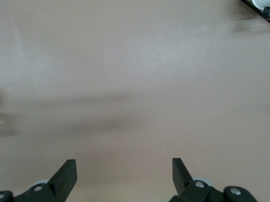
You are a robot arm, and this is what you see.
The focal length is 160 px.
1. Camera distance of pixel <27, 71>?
564 mm
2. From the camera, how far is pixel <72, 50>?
547 mm
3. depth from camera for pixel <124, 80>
560 mm
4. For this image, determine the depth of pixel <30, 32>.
541 mm
